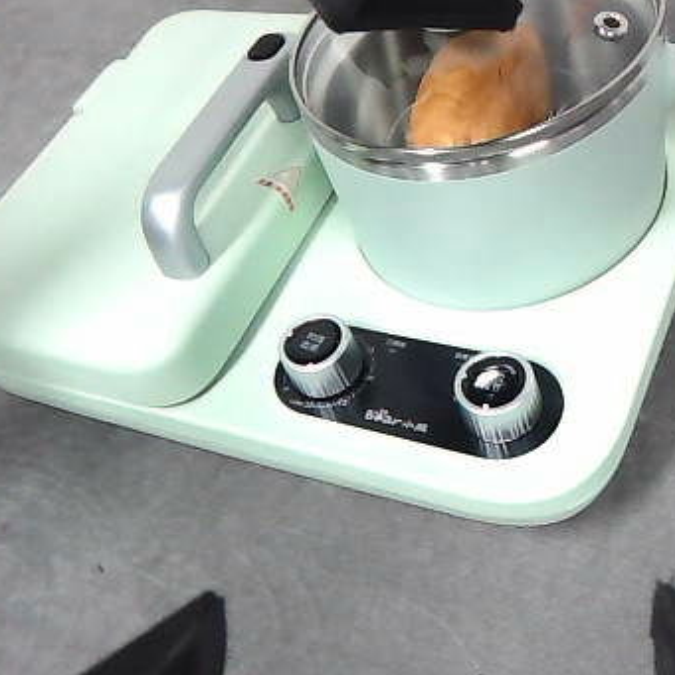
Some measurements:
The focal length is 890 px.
**Give me the depth of the potato at <476, 94>.**
Approx. 36.1 cm.

**Along the tool's up/down axis, how far is the potato at <476, 94> from the gripper's pointing line?**
Up: 5.9 cm.

**You're trying to reach the potato at <476, 94>. Move left or right?**
Right.

